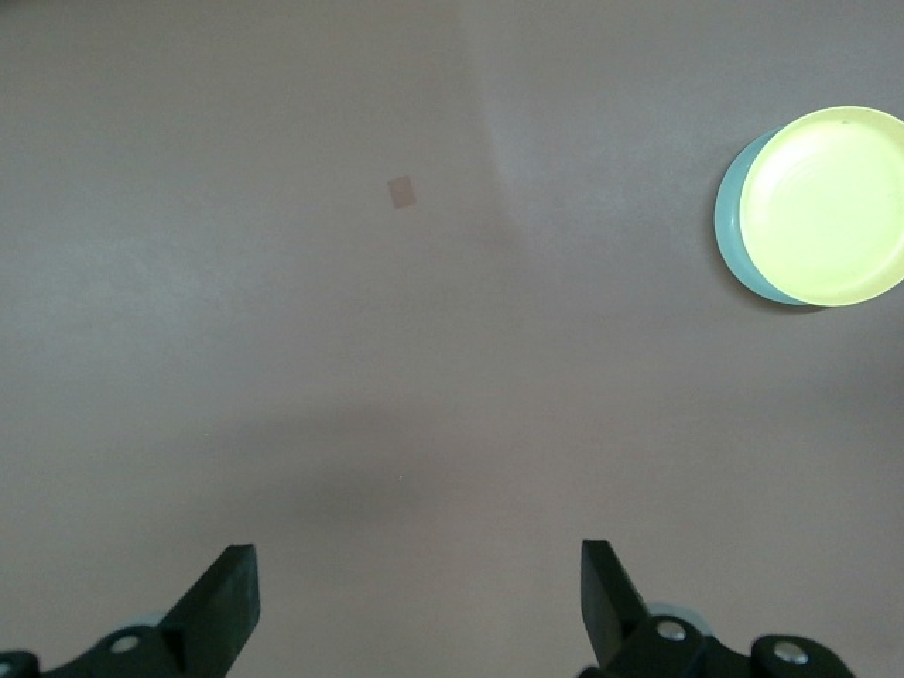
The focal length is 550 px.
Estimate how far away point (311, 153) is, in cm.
56.8
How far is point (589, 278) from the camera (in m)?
0.565
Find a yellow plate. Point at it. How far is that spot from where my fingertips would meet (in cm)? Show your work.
Where the fingertips would meet: pixel (422, 552), depth: about 16.4 cm
Yellow plate: pixel (824, 187), depth: about 52.2 cm
Forward = object depth - fingertip depth = 52.2 - 16.4 = 35.8 cm
Right of the fingertips: about 36.4 cm
Down from the fingertips: about -21.4 cm
Straight-line distance = sqrt(forward^2 + right^2 + down^2) = sqrt(35.8^2 + 36.4^2 + (-21.4)^2) = 55.4 cm
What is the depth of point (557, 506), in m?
0.591
